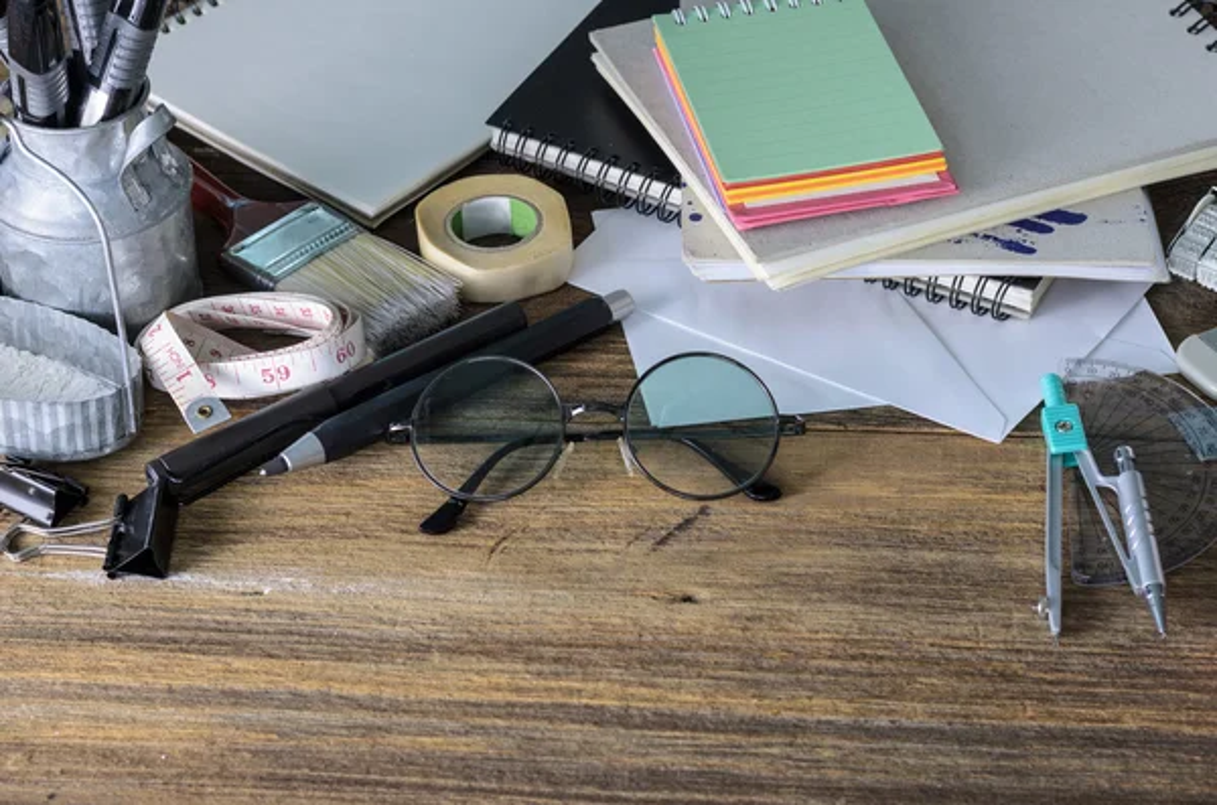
The estimated length of the round eyeglasses at column 654, row 430 is 13.8 centimeters.
A straight line from the paintbrush at column 329, row 264 to the round eyeglasses at column 654, row 430 would be 13.6 centimeters long.
